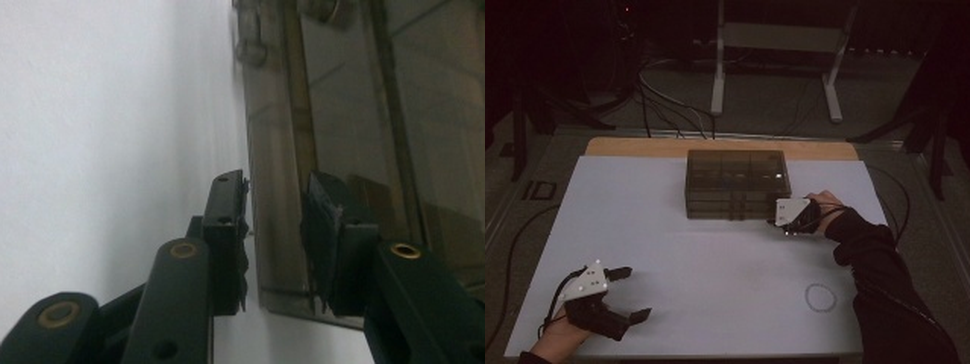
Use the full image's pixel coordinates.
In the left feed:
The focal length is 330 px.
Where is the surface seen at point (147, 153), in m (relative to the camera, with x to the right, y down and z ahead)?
(-0.036, -0.011, 0.126)

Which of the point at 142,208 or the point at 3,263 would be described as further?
the point at 142,208

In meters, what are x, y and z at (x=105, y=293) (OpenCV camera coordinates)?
(-0.046, 0.037, 0.109)

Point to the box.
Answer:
[453,152]

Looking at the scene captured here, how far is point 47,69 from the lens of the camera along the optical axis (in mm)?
115

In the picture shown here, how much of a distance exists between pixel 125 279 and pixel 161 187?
0.036m

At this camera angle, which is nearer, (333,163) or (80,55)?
(333,163)

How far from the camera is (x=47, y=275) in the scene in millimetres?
102

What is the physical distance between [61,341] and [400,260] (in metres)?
0.060

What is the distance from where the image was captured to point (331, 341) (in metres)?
0.150

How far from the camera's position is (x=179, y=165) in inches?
5.19

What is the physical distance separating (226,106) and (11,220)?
0.092 metres

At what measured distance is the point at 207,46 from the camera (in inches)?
5.93

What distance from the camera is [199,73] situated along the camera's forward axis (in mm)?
145

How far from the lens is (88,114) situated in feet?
0.388

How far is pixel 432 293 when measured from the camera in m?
0.056

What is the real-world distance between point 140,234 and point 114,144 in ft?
0.112

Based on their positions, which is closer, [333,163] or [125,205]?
[333,163]
